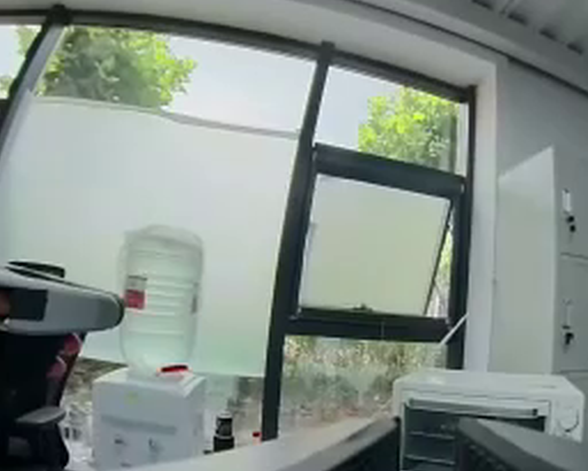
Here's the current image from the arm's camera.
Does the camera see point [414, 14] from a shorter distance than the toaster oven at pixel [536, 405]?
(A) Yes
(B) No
(B)
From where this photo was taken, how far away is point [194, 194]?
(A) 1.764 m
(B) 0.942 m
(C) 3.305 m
(A)
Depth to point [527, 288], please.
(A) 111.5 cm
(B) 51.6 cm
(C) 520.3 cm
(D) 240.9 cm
(A)
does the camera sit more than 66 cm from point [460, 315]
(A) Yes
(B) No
(A)
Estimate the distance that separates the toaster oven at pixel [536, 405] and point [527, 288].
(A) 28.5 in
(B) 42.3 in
(A)
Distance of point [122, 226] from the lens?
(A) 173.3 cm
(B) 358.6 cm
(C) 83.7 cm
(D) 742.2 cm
(A)
